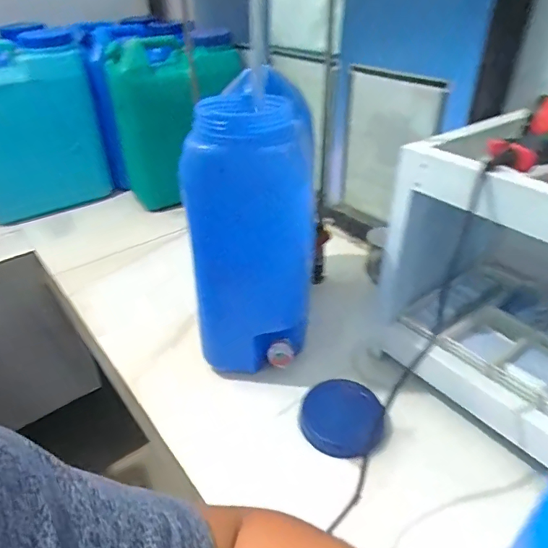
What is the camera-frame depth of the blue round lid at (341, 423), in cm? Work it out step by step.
Opposite edges: (298, 419), (384, 420)
True span parallel to the image plane ≈ 12.2 cm
Span in the image = √((384 - 298)² + (420 - 419)²) = 86 px
Focal length ≈ 450 px
Depth = focal length · true span / span in the image = 450 · 12.2 / 86 = 63.8 cm
